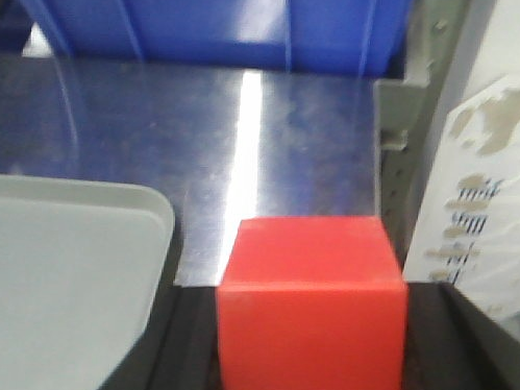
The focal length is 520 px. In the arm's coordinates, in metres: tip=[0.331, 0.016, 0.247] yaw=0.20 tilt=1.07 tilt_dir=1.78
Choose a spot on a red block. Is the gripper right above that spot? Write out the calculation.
Red block: at (312, 322)
Where the gripper would land: (308, 309)
Gap right in the picture ~ 0.001 m
Gap up in the picture ~ -0.015 m
Picture right, in the arm's axes = (cos(yaw), sin(yaw)) = (cos(0.20), sin(0.20)) = (0.980, 0.199)
Picture up, in the arm's axes = (-sin(yaw), cos(yaw)) = (-0.199, 0.980)
Move = gap right * picture right + gap up * picture up = 0.001 * (0.980, 0.199) + (-0.015) * (-0.199, 0.980) = (0.004, -0.015) m
Goal = tip + move = (0.331, 0.016) + (0.004, -0.015) = (0.335, 0.001) m
Length of the move = sqrt(0.004**2 + (-0.015)**2) = 0.016 m
Lined up (within 0.02 m)? 0.016 < 0.02, so yes
